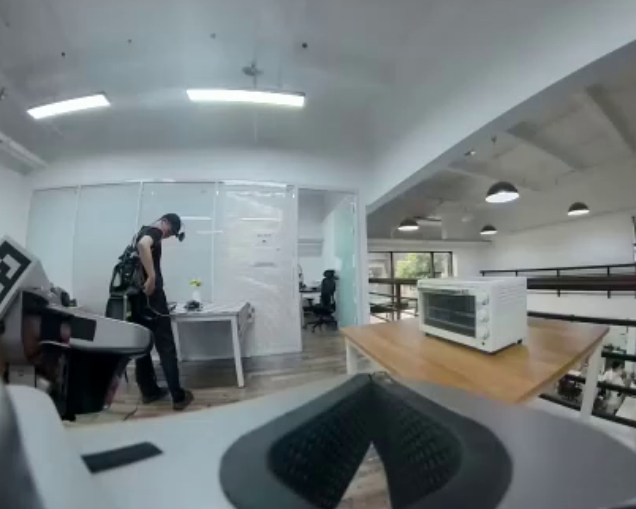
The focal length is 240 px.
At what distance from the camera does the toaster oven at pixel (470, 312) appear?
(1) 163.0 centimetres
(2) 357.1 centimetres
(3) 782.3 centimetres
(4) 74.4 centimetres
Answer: 4
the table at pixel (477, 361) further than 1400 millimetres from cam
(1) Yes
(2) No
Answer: 2
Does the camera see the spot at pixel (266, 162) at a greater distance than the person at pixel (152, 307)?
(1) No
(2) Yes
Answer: 2
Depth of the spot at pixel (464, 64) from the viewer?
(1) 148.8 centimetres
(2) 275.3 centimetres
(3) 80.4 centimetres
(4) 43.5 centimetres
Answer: 1
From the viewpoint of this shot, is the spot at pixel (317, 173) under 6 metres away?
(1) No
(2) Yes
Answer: 2
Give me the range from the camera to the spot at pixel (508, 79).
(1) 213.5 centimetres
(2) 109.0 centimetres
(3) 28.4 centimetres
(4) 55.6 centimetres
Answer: 2
